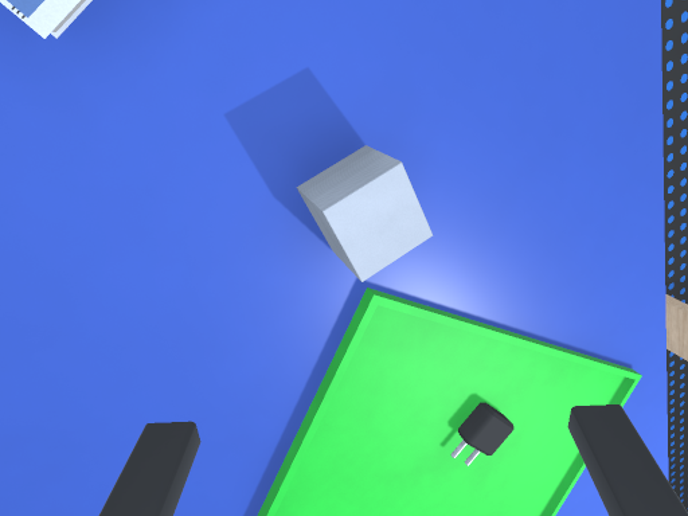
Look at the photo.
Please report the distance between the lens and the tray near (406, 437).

About 14.7 inches.

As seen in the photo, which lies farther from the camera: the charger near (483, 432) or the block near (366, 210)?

The charger is further away.

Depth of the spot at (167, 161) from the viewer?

Roughly 9.8 inches from the viewpoint.

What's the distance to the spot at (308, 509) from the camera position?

The depth is 14.4 inches.

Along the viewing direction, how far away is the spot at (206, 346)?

About 11.5 inches.

